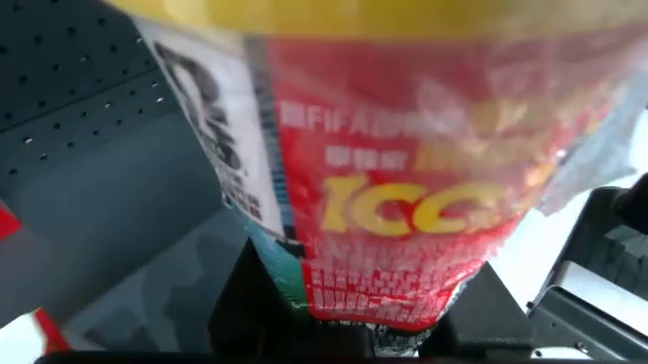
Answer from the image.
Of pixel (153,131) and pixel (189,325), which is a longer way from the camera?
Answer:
Pixel (153,131).
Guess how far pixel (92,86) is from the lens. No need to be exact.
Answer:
0.30 metres.
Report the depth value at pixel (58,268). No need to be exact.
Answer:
0.27 metres.
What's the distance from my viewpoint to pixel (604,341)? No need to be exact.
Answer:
0.37 metres.
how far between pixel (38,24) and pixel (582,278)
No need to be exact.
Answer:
0.61 metres.
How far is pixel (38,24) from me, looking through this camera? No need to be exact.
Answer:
0.25 metres.
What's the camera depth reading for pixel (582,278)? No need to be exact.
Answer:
0.40 metres.
